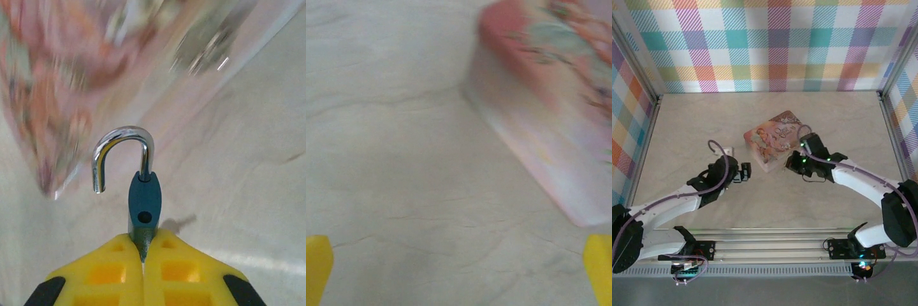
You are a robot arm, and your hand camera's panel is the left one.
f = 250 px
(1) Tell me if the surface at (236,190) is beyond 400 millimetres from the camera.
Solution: No.
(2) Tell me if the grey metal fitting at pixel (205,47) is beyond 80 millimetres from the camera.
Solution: Yes.
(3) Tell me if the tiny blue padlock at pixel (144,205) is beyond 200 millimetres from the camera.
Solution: No.
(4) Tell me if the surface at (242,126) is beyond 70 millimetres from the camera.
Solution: Yes.
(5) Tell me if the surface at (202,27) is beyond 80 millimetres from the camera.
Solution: Yes.
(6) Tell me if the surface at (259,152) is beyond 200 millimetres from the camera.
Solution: No.
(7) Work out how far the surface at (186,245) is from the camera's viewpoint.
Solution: 80 millimetres.
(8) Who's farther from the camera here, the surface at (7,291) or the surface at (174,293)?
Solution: The surface at (7,291).
